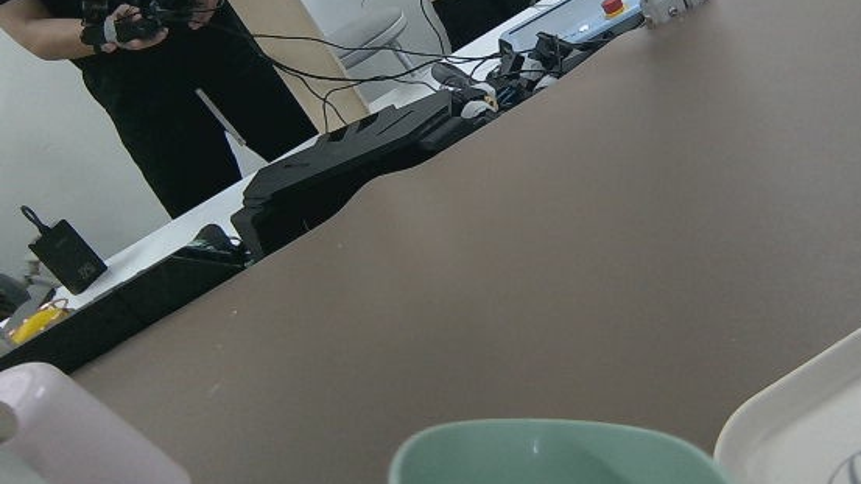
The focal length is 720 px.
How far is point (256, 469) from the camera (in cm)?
43.2
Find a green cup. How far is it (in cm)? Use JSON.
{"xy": [483, 467], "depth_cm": 20.2}
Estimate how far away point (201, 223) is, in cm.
125.2
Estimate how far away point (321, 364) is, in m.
0.494
